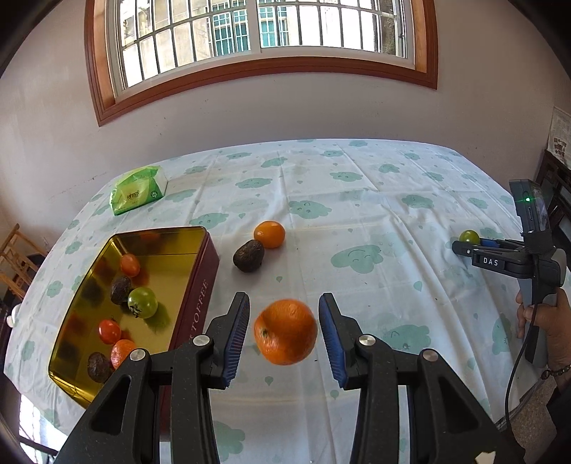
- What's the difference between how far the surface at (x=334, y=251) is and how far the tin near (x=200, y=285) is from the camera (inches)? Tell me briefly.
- 2.5 inches more distance.
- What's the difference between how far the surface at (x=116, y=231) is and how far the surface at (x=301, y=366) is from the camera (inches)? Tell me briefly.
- 6.9 inches more distance.
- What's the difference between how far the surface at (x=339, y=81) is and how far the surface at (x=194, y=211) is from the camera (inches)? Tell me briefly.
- 11.3 inches more distance.
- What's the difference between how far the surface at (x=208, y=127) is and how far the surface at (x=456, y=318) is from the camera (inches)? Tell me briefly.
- 22.5 inches more distance.
